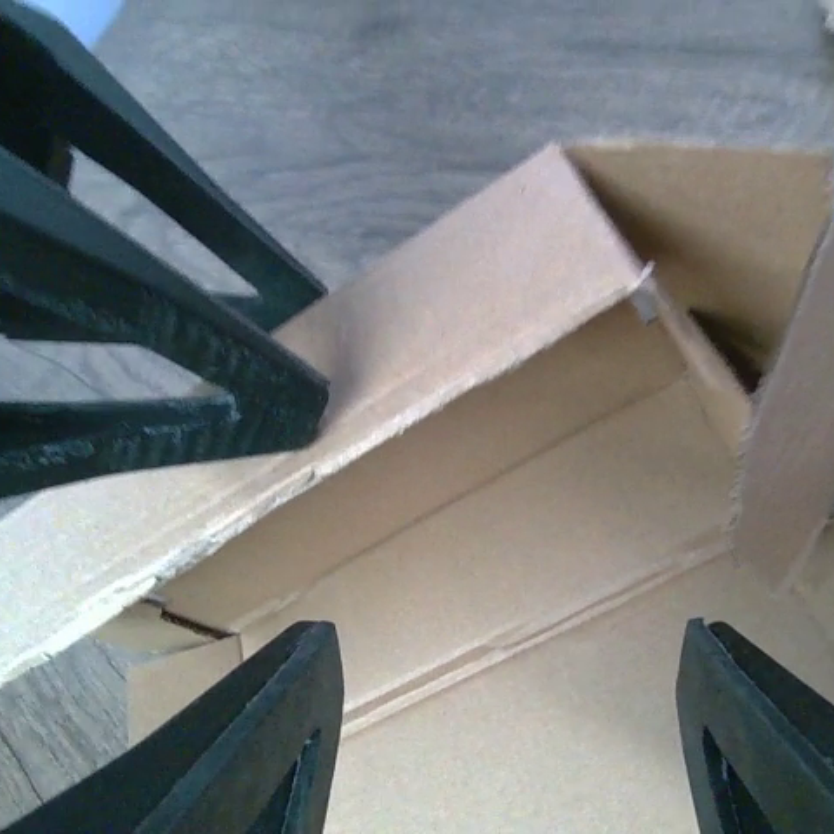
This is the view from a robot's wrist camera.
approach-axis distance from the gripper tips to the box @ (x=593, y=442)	12 cm
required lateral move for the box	right
